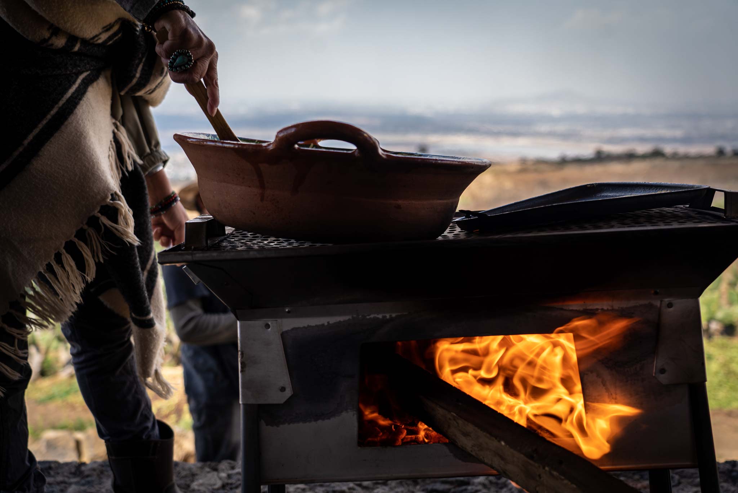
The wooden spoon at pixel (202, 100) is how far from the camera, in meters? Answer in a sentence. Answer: Measured from the camera, the wooden spoon at pixel (202, 100) is 1.083 meters away.
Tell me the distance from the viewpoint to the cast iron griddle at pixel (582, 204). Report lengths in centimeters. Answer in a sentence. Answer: The camera sees the cast iron griddle at pixel (582, 204) at a depth of 105.8 centimeters.
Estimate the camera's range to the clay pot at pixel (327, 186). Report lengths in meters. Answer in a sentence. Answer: Seen from the camera, the clay pot at pixel (327, 186) lies at a depth of 0.976 meters.
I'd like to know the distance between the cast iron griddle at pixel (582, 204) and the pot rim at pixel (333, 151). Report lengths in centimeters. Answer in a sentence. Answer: Between the cast iron griddle at pixel (582, 204) and the pot rim at pixel (333, 151), the distance is 35.7 centimeters.
